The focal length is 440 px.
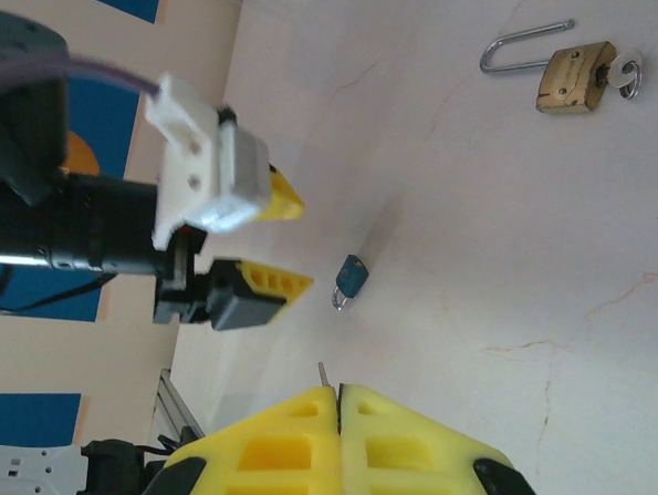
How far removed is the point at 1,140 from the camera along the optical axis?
0.190 metres

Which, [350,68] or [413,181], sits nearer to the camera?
[413,181]

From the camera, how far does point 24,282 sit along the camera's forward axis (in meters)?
0.680

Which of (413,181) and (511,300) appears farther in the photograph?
(413,181)

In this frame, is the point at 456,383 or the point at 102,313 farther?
the point at 102,313

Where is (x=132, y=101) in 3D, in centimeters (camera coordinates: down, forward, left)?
(-24.7, 73.9, 33.3)

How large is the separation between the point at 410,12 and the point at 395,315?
0.233 meters

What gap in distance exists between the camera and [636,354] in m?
0.167

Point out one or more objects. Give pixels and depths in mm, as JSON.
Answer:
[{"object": "brass padlock", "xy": [567, 78], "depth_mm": 200}, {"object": "key", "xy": [627, 72], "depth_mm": 185}]

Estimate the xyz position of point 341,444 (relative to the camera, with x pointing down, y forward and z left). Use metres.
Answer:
(0.030, 0.066, -0.002)

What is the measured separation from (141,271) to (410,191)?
181 mm

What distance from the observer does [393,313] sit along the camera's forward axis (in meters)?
0.292

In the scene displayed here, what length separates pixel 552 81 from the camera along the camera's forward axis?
0.679ft

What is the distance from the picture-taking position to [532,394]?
200 mm

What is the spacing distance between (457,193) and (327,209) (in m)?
0.150

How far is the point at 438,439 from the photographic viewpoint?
0.068 metres

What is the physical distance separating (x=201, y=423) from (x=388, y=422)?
568 millimetres

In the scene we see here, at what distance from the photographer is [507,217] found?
0.753 feet
